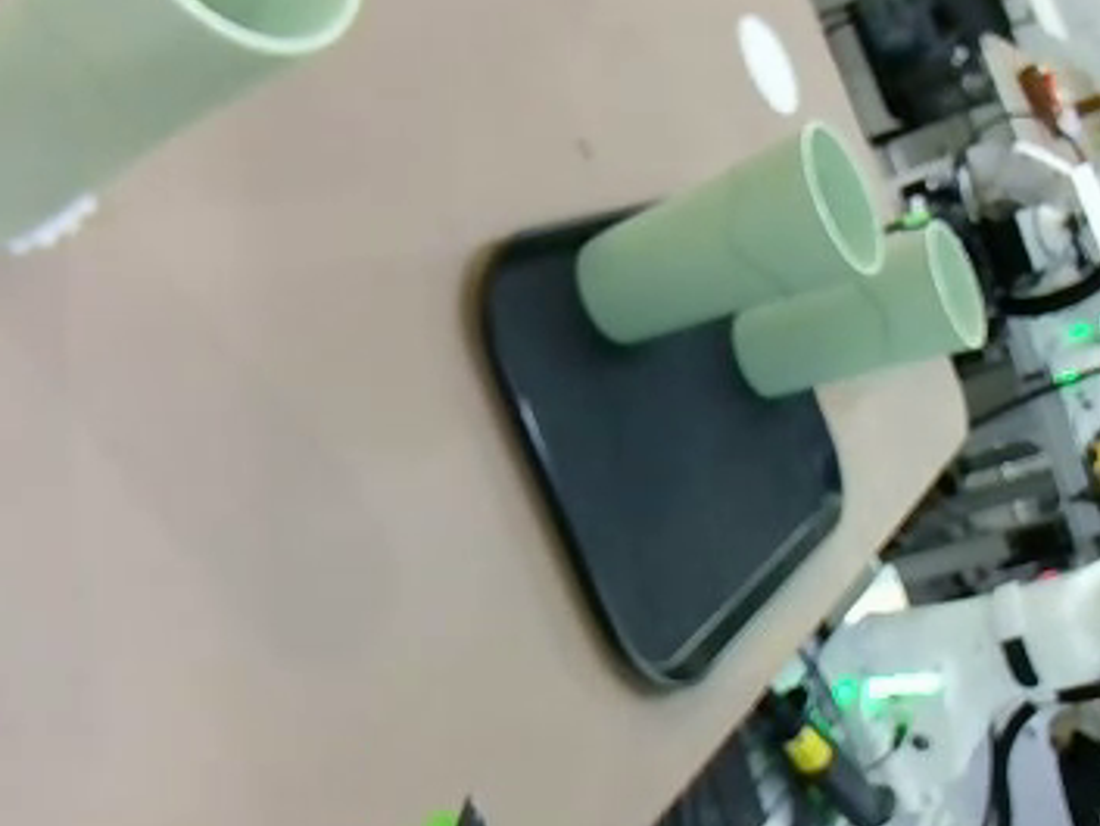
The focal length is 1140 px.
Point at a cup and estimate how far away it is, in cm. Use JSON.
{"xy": [777, 225], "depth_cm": 56.5}
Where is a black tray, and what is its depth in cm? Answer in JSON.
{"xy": [690, 487], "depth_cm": 69.2}
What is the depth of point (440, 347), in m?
0.534
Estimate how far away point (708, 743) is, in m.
0.633
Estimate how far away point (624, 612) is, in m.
0.598
